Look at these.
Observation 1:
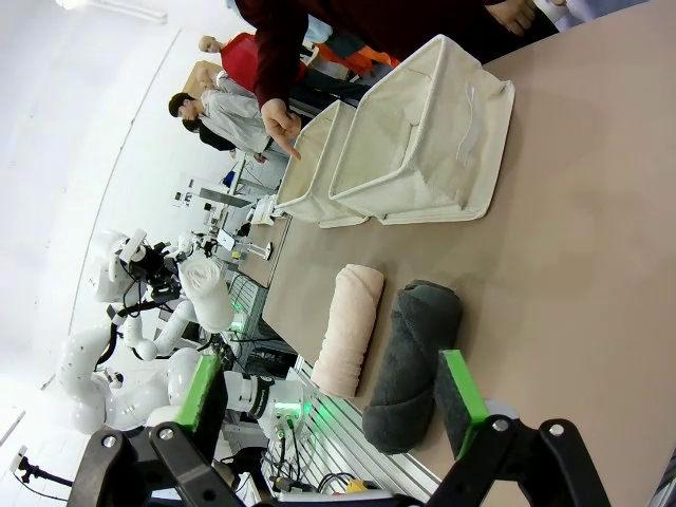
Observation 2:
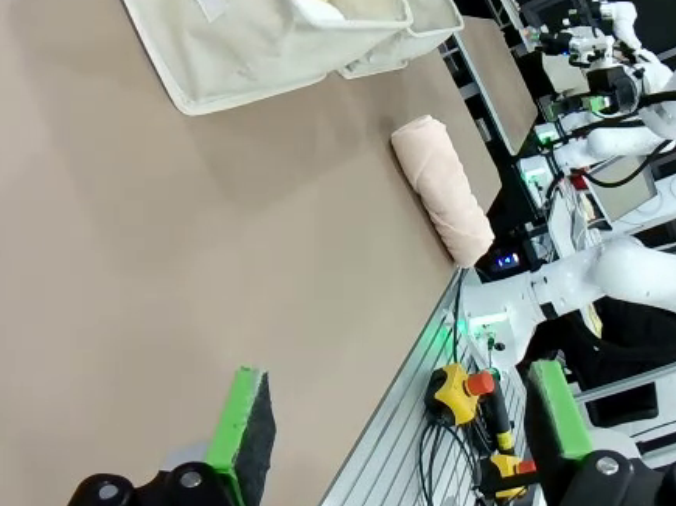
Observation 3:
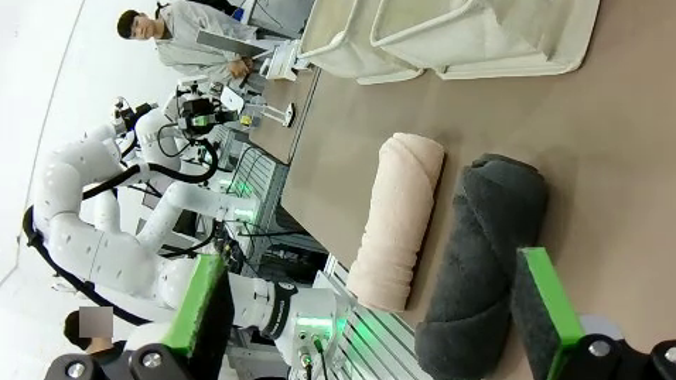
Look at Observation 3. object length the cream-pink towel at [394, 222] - 21.3 centimeters
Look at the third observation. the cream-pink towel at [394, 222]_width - 7.5 centimeters
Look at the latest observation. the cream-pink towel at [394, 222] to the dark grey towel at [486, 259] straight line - 19.2 centimeters
